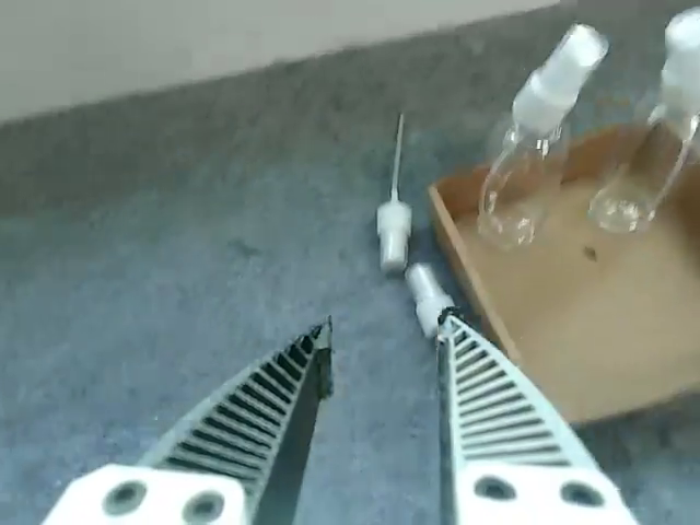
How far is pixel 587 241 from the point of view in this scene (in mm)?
301

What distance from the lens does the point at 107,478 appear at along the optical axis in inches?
3.00

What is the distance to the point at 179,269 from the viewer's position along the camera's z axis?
0.337m

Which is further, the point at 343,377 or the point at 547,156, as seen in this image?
the point at 343,377

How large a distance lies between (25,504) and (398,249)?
25.9cm

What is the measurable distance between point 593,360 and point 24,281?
0.374 meters

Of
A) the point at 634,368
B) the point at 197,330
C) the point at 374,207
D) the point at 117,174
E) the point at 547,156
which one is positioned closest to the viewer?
the point at 547,156

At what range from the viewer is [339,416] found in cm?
27.4

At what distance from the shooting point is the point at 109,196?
379 millimetres

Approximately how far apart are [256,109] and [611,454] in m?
0.339

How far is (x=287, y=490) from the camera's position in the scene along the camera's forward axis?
0.094 meters

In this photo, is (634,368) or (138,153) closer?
(634,368)

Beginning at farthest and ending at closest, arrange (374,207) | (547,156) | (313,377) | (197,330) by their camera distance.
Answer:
(374,207)
(197,330)
(547,156)
(313,377)

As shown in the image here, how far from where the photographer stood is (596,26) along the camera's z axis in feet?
1.279

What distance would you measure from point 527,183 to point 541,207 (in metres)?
0.029

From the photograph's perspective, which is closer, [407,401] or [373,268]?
[407,401]

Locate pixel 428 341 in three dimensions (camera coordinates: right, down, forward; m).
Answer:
(0.046, 0.046, 0.286)

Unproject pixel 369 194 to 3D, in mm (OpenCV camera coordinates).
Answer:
(14, -48, 344)

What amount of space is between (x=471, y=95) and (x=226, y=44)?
0.202 metres

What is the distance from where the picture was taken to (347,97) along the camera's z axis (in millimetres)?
393

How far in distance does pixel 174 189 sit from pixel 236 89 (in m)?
0.108

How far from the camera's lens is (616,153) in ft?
0.924

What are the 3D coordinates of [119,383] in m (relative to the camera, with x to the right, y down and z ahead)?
(-0.141, 0.074, 0.304)
